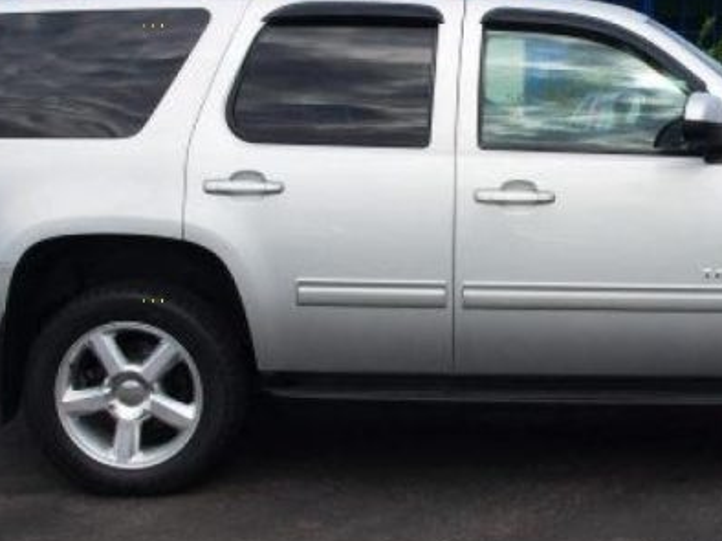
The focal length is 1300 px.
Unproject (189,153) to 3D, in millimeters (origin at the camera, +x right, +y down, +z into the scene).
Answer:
(-625, -434, 4873)

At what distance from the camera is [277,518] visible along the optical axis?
482 cm

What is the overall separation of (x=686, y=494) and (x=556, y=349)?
0.80 metres

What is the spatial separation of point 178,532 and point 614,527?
1532 mm

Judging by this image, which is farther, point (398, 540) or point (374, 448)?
point (374, 448)

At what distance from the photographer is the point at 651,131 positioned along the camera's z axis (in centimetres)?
474

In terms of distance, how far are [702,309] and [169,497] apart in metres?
2.12

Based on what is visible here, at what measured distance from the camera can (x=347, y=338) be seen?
15.9ft

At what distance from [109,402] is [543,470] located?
1715mm

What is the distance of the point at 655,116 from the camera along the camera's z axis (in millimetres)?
4763

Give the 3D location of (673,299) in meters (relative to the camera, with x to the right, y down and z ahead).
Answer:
(1.13, 0.11, 4.62)

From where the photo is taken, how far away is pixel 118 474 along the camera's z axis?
5037 mm

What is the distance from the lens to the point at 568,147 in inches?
185

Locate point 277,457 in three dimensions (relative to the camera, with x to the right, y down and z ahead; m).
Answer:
(-0.34, 0.78, 5.56)

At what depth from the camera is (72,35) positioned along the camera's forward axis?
5153 mm

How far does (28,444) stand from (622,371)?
267 cm

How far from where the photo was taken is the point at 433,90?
4802 mm

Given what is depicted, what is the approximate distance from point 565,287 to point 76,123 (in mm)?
1934

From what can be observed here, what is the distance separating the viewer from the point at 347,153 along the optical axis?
188 inches
